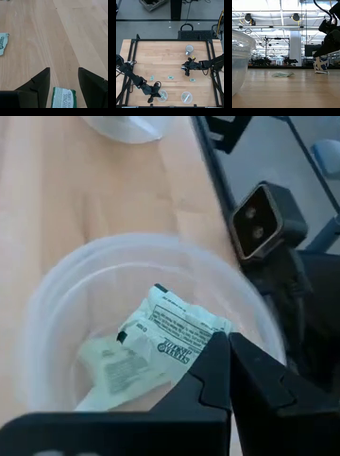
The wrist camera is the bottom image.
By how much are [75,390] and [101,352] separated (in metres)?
0.022

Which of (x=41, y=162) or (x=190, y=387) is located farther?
(x=41, y=162)

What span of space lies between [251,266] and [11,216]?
0.160 meters

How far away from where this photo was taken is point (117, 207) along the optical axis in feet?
0.721

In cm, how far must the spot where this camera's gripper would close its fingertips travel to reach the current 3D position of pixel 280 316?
12.0

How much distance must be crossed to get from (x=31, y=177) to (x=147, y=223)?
8.0cm

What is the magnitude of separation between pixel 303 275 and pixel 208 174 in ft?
0.458

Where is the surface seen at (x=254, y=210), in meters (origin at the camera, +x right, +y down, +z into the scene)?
(0.061, -0.054, 0.216)

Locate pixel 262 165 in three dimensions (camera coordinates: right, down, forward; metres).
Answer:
(0.621, -0.802, 1.993)

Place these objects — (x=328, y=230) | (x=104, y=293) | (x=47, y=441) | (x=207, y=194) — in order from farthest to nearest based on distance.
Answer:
(x=328, y=230) → (x=207, y=194) → (x=104, y=293) → (x=47, y=441)

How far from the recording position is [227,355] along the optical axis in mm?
85

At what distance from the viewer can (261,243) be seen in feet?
0.681

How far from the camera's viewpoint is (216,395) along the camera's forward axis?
0.063 m

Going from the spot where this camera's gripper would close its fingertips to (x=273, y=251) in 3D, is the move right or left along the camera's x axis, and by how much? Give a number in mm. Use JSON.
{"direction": "right", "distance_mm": 52}

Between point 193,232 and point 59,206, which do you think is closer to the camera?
point 59,206

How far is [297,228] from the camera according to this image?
0.646 feet

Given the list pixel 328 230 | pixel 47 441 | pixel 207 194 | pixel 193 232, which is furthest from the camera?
pixel 328 230

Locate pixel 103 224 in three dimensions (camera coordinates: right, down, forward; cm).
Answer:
(-4.4, -4.0, 20.8)

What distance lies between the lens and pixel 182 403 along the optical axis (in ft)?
0.198

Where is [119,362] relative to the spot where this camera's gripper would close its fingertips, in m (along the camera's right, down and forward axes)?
(-0.044, 0.018, 0.046)

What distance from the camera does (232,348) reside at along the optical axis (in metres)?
0.090

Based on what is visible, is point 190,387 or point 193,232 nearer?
point 190,387

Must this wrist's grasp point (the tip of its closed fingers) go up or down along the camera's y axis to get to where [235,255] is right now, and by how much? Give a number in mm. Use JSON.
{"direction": "up", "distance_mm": 44}

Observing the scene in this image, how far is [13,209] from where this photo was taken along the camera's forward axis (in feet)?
0.625

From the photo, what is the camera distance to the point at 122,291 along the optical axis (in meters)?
0.185

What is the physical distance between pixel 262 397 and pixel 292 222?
0.527 feet

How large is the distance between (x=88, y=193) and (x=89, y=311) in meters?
0.091
